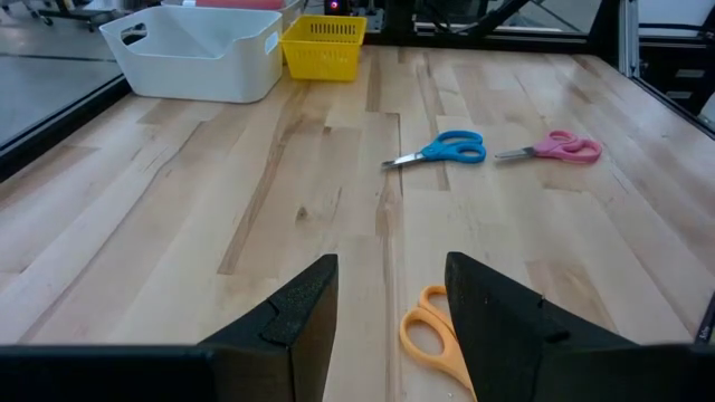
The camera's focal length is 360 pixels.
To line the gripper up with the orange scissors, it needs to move 1.2 in to the right.
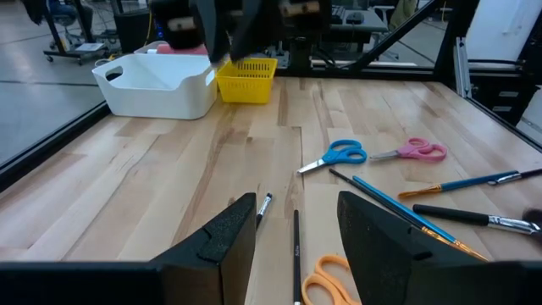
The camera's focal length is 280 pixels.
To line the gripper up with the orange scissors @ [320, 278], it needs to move 1.2 in to the right.
